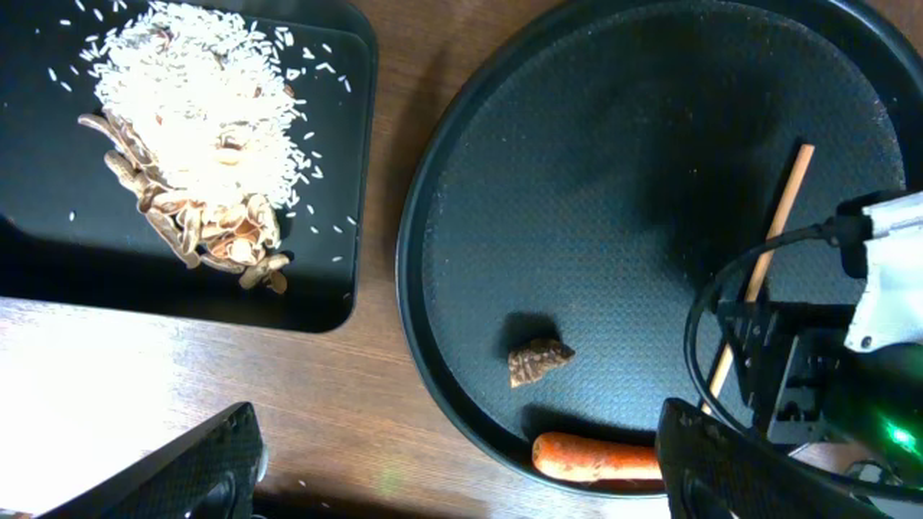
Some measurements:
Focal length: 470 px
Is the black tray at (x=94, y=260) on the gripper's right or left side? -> Left
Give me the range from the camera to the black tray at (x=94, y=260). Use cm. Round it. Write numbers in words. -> Thirty-one centimetres
